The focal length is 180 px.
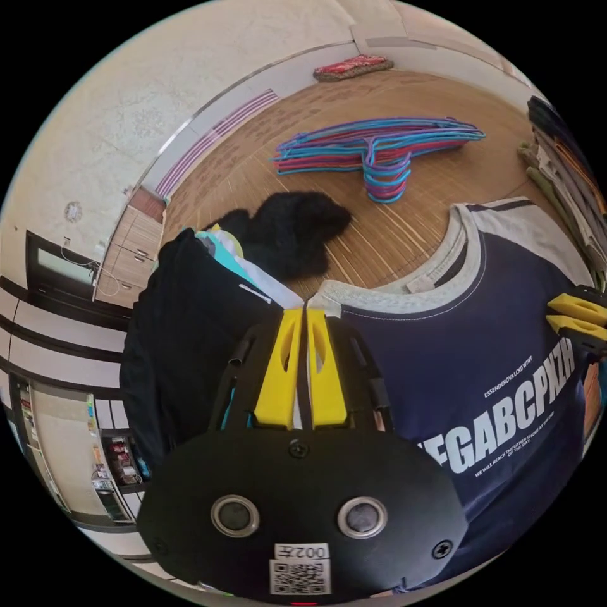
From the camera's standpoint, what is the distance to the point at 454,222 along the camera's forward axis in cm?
19.2

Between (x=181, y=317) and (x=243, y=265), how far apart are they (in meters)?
0.13

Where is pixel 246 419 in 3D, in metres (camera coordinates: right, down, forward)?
(-0.023, 0.042, 0.058)

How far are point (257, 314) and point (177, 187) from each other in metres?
1.80

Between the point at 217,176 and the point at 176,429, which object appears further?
the point at 217,176

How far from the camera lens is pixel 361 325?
21.0 cm

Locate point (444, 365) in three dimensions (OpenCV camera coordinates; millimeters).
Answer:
(158, 64, 161)

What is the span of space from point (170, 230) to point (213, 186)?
41.7 cm

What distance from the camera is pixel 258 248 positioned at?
0.27 meters

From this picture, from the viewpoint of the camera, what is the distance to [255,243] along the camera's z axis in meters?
0.29

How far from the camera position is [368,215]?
0.27 metres

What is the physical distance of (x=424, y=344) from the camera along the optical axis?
0.582 feet

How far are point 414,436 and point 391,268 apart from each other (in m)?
0.22

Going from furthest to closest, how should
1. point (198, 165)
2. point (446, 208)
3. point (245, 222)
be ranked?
point (198, 165)
point (245, 222)
point (446, 208)

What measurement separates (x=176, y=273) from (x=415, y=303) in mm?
361

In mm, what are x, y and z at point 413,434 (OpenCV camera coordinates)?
(120, 141, 149)

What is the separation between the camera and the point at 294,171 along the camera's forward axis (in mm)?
379

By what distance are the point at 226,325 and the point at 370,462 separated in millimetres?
205

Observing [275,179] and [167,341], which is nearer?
[167,341]

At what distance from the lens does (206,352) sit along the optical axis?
8.13 inches

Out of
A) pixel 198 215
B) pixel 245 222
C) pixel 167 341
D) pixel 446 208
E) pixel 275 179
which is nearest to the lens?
pixel 446 208

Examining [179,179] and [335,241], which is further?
[179,179]

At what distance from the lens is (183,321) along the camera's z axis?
23.3 centimetres
